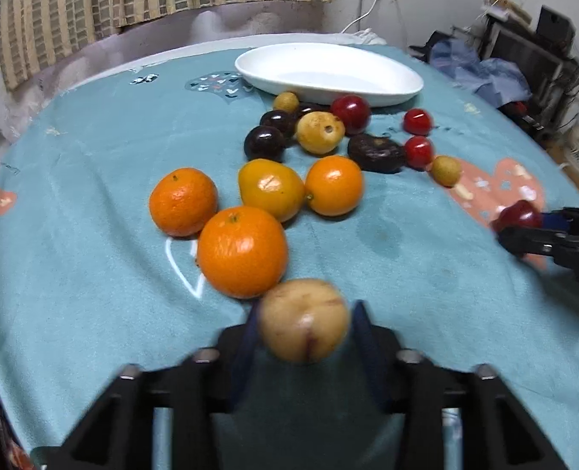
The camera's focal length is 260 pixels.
**What's the range from the camera to the large orange @ [242, 251] in centimetres? Reply in plain English.**
Roughly 11.1 cm.

**What's the range from the camera to the teal cloth @ [93, 139] in centimetres? Reply in plain English.**
Roughly 23.3 cm.

**What's the range from the camera to the tan round fruit @ [305, 319] in centimetres? Reply in plain English.**
Roughly 9.4 cm.

**What's the range from the camera to the empty white oval plate @ [328, 73] in centimetres? Reply in plain English.**
Roughly 33.8 cm.

